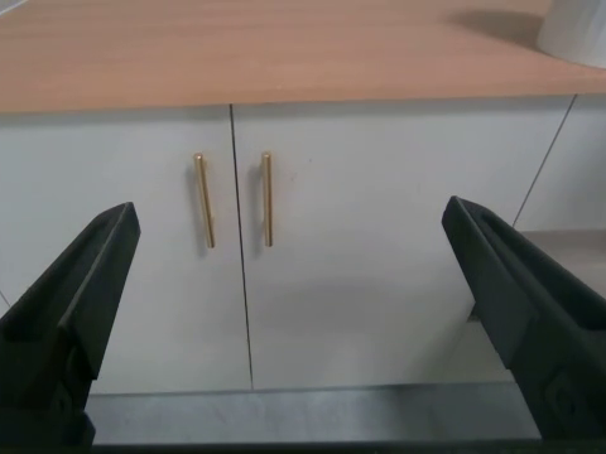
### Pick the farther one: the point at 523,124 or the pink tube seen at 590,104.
Not found

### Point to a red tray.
Can't see any red tray

